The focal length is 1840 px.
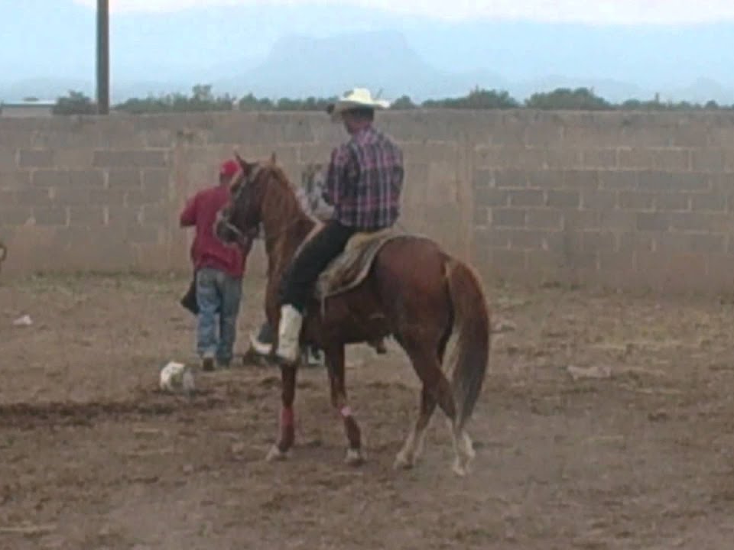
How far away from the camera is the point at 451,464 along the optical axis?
9.71m

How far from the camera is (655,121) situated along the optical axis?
1841cm

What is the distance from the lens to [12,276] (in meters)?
20.1

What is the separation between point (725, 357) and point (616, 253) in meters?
4.42

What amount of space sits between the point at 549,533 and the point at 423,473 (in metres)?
1.47

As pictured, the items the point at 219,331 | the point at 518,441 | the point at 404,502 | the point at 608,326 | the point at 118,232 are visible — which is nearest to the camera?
the point at 404,502

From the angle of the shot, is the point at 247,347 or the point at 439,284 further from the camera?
the point at 247,347

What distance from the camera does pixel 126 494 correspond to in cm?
902

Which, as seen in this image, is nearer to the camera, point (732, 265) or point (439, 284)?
point (439, 284)

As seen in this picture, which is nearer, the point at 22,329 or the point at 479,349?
the point at 479,349

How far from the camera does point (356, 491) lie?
9110mm

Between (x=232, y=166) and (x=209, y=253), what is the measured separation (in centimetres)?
116

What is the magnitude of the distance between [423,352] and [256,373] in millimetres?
4014

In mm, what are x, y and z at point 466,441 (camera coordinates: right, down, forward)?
(512, 854, 9466)

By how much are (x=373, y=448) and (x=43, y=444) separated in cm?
187

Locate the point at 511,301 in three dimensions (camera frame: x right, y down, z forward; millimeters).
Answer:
(1401, 255, 17829)

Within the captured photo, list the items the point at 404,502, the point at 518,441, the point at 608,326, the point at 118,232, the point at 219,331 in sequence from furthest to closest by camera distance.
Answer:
the point at 118,232, the point at 608,326, the point at 219,331, the point at 518,441, the point at 404,502

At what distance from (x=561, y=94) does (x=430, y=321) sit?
24.4m

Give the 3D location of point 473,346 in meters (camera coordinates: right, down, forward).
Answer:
(0.54, 0.36, 9.26)

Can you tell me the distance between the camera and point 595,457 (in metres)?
9.96

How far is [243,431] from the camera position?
10847 millimetres

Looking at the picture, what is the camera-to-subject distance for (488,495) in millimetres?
8951

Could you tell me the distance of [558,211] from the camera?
18.7 meters
